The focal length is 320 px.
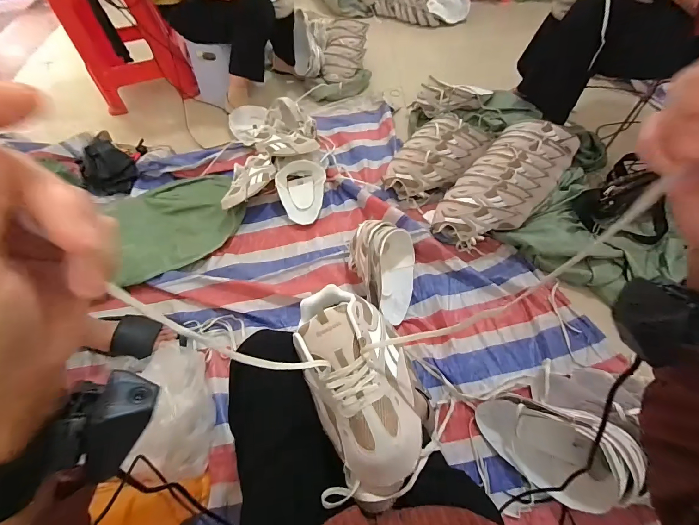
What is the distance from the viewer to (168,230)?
39.57 inches

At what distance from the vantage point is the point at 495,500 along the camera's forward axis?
0.663 meters

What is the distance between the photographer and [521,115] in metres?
1.049

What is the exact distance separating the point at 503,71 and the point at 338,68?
663 mm

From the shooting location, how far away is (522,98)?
1120 mm

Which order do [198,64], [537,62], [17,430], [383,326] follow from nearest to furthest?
1. [17,430]
2. [383,326]
3. [537,62]
4. [198,64]

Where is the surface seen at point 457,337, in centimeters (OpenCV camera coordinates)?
(28.1, 19.4, 83.4)

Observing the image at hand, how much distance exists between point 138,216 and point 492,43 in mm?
1561

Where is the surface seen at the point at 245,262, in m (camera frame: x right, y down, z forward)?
(-0.320, -0.001, 1.007)

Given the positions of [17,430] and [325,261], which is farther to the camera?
[325,261]

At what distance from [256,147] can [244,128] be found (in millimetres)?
200

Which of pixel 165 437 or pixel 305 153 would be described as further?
pixel 305 153

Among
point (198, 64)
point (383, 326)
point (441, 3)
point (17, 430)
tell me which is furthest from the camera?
point (441, 3)

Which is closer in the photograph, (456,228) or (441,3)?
(456,228)

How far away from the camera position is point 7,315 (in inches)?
4.84

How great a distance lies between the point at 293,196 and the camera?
1.092 metres

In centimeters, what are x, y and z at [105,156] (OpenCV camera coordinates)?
(-82.9, -35.9, 111.7)

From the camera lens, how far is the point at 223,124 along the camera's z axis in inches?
52.51

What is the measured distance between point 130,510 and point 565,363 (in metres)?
0.916

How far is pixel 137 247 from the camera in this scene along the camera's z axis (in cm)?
95.4

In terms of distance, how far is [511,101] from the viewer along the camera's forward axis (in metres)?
1.138

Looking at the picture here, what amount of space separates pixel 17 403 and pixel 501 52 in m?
1.679

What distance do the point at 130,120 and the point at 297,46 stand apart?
799 mm
